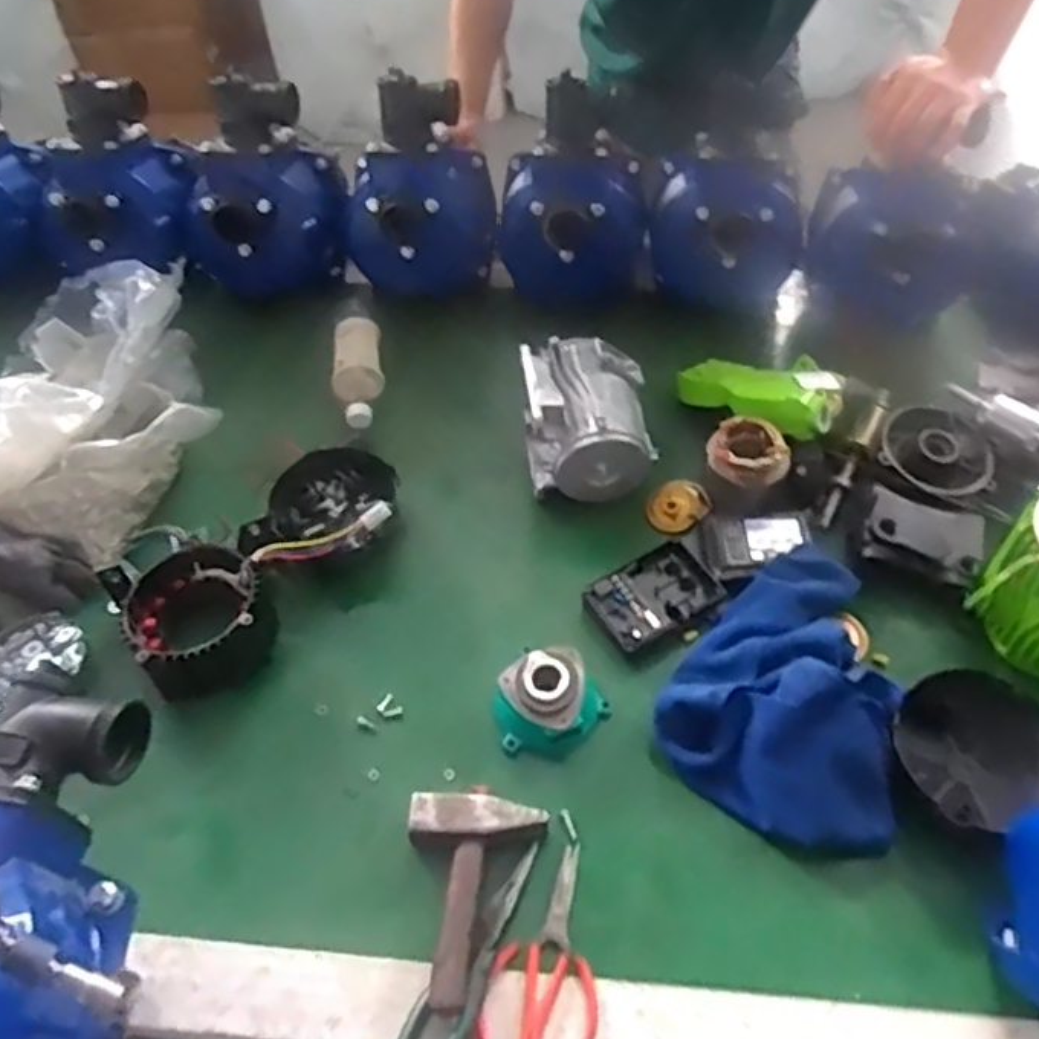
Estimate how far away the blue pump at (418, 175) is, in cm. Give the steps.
Edge pixels: (429, 82), (416, 300)
True size ≈ 30.1 cm
Size in pixels = √((429 − 416)² + (300 − 82)²) = 218 px
Focal length ≈ 870 px
Depth = focal length × true size ÷ size in pixels = 870 × 30.1 ÷ 218 = 120.1 cm
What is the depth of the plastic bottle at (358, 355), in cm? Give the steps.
Edge pixels: (357, 294), (357, 432)
True size ≈ 18.5 cm
Size in pixels = 432 − 294 = 138 px
Depth = focal length × true size ÷ size in pixels = 870 × 18.5 ÷ 138 = 116.6 cm
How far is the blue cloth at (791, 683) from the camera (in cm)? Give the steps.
Edge pixels: (801, 546), (799, 849)
True size ≈ 28.5 cm
Size in pixels = √((801 − 799)² + (849 − 546)²) = 303 px
Depth = focal length × true size ÷ size in pixels = 870 × 28.5 ÷ 303 = 81.8 cm
